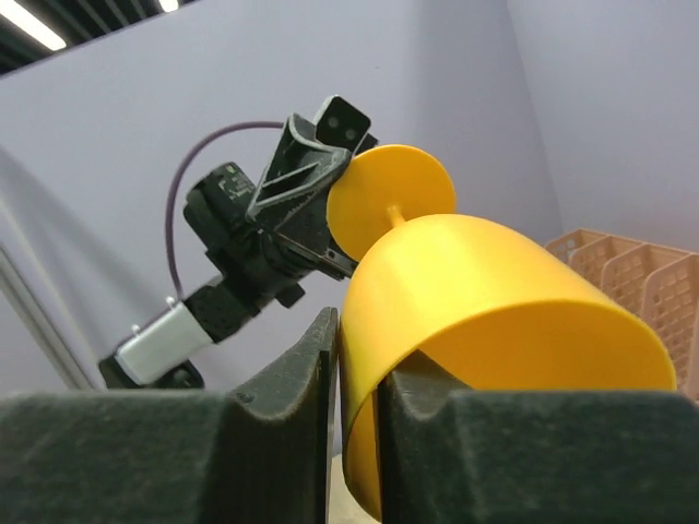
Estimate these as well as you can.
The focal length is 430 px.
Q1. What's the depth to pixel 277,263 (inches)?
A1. roughly 14.3 in

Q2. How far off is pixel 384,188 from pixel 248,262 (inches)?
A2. roughly 7.4 in

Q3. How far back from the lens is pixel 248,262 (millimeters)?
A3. roughly 387 mm

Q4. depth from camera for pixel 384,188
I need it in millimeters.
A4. roughly 241 mm

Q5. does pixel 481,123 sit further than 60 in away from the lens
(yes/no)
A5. no

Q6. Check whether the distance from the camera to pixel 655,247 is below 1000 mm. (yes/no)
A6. yes

